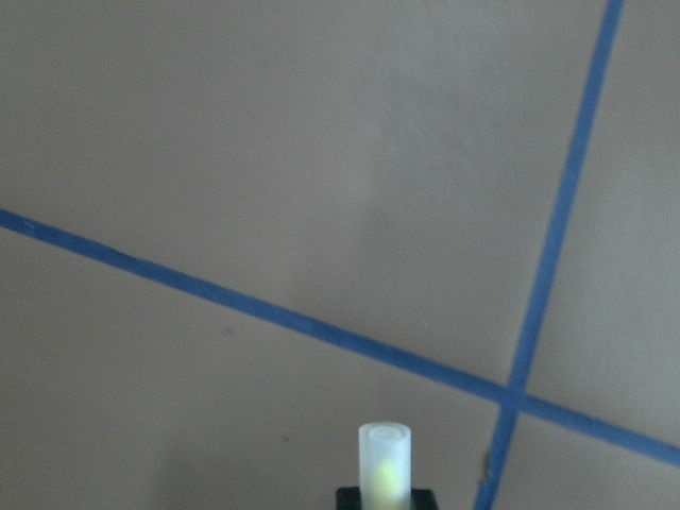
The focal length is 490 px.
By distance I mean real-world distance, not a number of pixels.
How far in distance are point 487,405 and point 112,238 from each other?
0.22 metres

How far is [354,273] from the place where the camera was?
0.867 ft

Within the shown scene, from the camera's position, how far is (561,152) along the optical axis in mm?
273

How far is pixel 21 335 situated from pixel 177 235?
0.320 feet

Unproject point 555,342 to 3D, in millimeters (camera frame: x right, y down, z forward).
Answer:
(112, 47, 257)

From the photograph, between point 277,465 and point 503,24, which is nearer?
point 277,465

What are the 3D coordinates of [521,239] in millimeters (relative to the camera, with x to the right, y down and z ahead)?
(97, -8, 266)

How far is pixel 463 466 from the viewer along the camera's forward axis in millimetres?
248

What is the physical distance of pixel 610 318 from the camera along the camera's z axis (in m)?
0.26

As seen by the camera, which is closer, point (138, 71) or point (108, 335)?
point (108, 335)

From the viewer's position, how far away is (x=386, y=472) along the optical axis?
0.457 feet

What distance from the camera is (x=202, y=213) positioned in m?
0.27

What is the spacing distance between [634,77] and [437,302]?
17.3 centimetres

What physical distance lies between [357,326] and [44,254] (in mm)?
175

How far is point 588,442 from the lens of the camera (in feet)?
0.82

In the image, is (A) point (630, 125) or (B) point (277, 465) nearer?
(B) point (277, 465)

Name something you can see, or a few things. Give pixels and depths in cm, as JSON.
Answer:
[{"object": "yellow pen", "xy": [384, 463], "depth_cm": 13.9}]

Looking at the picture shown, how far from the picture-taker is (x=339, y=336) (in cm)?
25.9
